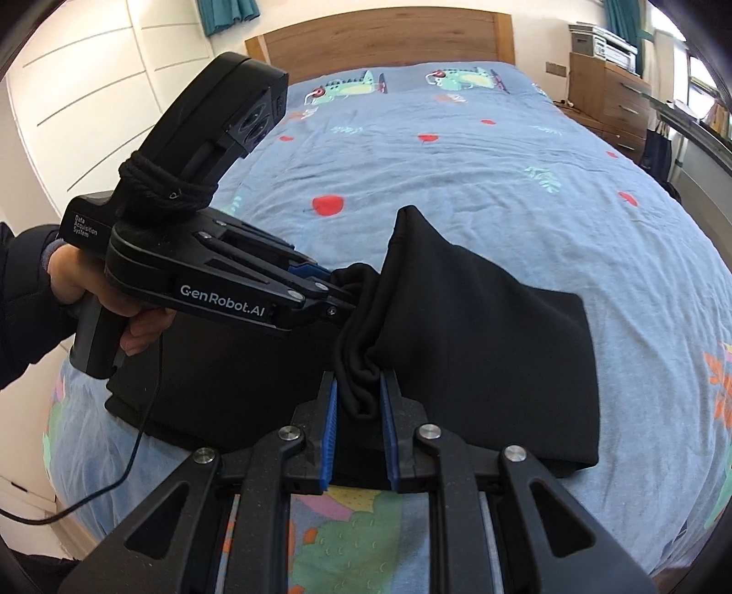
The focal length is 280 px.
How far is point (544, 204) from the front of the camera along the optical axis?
30.1 centimetres

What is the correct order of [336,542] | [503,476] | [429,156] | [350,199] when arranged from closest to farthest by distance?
[503,476] → [336,542] → [350,199] → [429,156]

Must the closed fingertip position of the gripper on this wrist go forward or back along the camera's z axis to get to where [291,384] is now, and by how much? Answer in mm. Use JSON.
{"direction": "forward", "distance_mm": 81}

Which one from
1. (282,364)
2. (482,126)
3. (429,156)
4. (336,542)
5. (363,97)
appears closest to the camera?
(336,542)

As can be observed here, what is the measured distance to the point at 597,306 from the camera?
0.653ft

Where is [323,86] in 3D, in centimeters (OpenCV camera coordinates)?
(-15.7, -102.5, 101.3)

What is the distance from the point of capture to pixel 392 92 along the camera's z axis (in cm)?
90.9

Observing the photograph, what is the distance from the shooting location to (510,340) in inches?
7.25

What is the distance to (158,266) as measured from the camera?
0.270 ft

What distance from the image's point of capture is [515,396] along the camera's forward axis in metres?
0.166

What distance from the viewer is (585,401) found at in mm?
152

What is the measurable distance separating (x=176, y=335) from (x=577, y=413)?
37.8cm

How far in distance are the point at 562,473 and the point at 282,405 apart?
0.220 metres

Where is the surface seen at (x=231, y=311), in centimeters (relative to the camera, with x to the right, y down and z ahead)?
(-5.2, 0.2, 10.8)

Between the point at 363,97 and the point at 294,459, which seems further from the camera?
the point at 363,97

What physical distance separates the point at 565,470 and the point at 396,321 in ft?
0.565

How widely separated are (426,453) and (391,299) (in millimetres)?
75

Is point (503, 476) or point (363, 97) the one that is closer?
point (503, 476)

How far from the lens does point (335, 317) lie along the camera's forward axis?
5.68 inches

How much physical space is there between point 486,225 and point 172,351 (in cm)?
37.5

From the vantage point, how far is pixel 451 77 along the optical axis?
0.884 m

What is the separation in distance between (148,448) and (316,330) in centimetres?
22.1

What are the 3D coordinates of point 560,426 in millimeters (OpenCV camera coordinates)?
(144, 86, 147)

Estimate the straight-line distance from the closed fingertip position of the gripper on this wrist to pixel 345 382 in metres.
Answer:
0.013

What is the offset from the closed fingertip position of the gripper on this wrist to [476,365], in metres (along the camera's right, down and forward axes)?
(0.081, 0.004, 0.048)

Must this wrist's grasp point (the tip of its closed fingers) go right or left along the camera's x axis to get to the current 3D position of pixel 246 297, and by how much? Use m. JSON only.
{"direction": "left", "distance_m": 0.046}

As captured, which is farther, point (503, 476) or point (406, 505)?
point (406, 505)
